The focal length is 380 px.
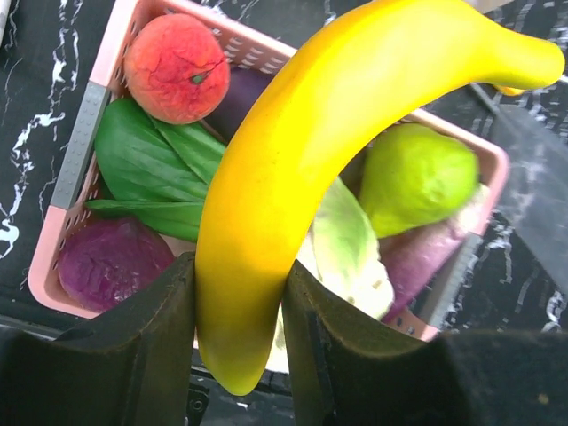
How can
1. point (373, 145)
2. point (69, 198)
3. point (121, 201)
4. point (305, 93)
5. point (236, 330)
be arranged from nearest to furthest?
point (305, 93)
point (236, 330)
point (69, 198)
point (121, 201)
point (373, 145)

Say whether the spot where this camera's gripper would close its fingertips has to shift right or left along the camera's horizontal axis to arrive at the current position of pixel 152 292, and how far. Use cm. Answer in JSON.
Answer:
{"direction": "left", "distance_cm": 1.7}

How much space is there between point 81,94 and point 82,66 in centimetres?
2.2

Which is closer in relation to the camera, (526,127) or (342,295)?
(342,295)

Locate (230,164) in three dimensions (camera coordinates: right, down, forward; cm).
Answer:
(-1.6, -1.4, 11.0)

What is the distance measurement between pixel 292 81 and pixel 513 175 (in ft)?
1.25

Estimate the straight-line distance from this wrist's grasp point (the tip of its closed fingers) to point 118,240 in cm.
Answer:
12.4

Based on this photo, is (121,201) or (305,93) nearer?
(305,93)

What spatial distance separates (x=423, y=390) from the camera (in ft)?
0.13

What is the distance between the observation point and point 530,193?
0.42 meters

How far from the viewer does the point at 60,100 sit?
28.4 centimetres

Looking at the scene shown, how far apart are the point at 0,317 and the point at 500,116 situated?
0.50 metres

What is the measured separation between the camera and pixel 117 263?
0.751ft

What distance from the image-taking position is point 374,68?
0.10m

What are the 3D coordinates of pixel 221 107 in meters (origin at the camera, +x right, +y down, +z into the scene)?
(-0.045, -0.075, 0.271)

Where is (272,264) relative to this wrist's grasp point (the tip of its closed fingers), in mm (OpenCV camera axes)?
(14, -4, -33)

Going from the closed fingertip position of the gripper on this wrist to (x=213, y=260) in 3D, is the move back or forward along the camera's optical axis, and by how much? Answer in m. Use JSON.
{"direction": "back", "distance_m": 0.033}

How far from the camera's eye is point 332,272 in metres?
0.23

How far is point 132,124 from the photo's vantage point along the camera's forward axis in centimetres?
23.9

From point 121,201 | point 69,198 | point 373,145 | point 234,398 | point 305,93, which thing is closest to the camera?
point 305,93

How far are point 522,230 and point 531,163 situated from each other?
69 mm

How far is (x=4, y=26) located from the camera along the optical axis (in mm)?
265

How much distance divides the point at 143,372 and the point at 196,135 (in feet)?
0.71

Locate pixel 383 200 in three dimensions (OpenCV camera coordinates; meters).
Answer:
(0.068, -0.009, 0.272)

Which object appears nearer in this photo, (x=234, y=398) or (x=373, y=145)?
(x=373, y=145)

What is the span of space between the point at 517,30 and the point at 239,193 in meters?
0.39

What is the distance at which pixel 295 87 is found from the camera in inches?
4.01
